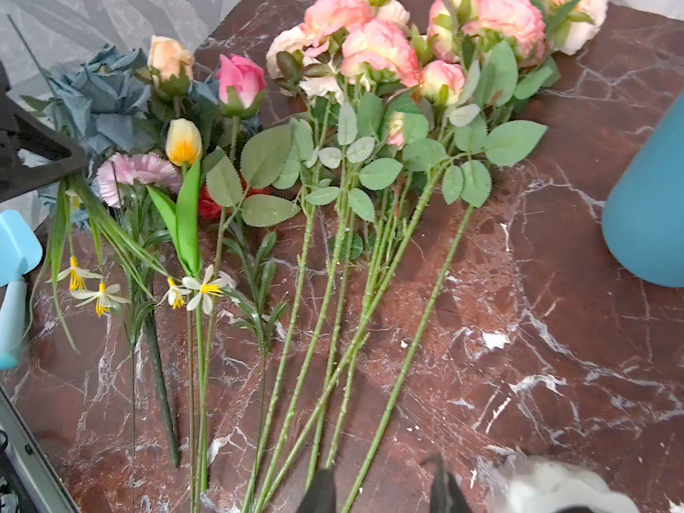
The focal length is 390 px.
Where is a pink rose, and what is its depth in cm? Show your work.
Location: (375, 47)
Opposite edges: (342, 48), (415, 55)
Span in pixels = √((415 − 342)² + (55 − 48)²) = 73 px
Real span ≈ 7.2 cm
Depth = focal length × real span / span in pixels = 390 × 7.2 / 73 = 38.5 cm
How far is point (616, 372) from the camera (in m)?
0.306
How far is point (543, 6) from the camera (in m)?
0.390
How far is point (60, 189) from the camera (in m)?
0.313
